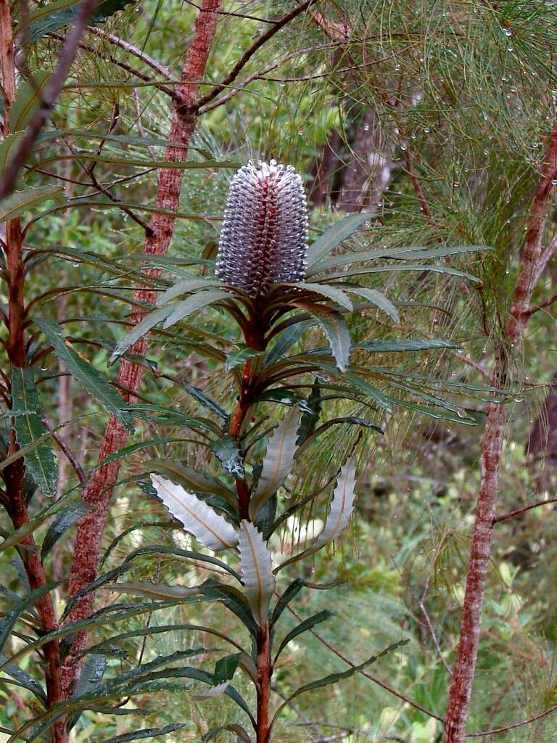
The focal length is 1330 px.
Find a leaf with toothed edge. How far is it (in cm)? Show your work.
Position in the image: (85, 373)
Opposite edges: (36, 318), (133, 429)
Span in pixels = √((133 − 36)² + (429 − 318)²) = 147 px
Real span ≈ 12.6 cm
Depth = focal length × real span ÷ span in pixels = 1330 × 12.6 ÷ 147 = 114.0 cm
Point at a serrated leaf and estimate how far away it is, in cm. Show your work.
Position in the image: (395, 254)
Opposite edges: (313, 268), (490, 248)
Span in pixels = √((490 − 313)² + (268 − 248)²) = 178 px
Real span ≈ 15.5 cm
Depth = focal length × real span ÷ span in pixels = 1330 × 15.5 ÷ 178 = 115.8 cm
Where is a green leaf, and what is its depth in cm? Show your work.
Position in the image: (133, 161)
Opposite edges: (32, 165), (236, 164)
Span in pixels = √((236 − 32)² + (165 − 164)²) = 204 px
Real span ≈ 18.2 cm
Depth = focal length × real span ÷ span in pixels = 1330 × 18.2 ÷ 204 = 118.7 cm
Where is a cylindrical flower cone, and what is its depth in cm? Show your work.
Position in the image: (264, 229)
Opposite edges: (254, 298), (273, 159)
Span in pixels = √((273 − 254)² + (298 − 159)²) = 140 px
Real span ≈ 12.0 cm
Depth = focal length × real span ÷ span in pixels = 1330 × 12.0 ÷ 140 = 114.0 cm
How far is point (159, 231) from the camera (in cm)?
148.4
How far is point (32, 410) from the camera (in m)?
1.136
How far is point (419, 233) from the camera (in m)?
1.567
